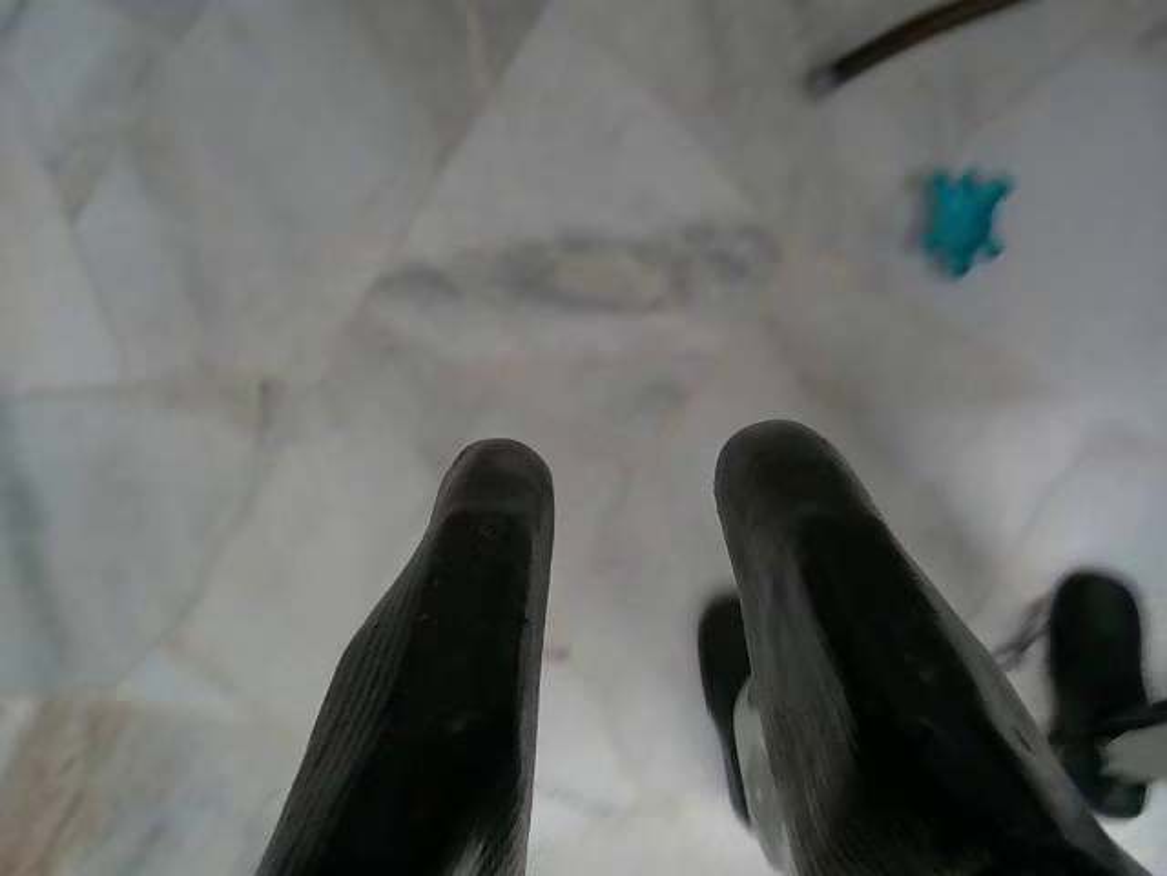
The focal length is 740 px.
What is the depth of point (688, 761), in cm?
64.3
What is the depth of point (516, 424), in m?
0.678
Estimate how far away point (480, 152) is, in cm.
71.4
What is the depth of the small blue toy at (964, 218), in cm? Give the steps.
Real span ≈ 9.1 cm
Edges: (954, 278), (972, 172)
Apparent span = √((972 − 954)² + (278 − 172)²) = 108 px
Depth = focal length × real span ÷ apparent span = 740 × 9.1 ÷ 108 = 62.4 cm
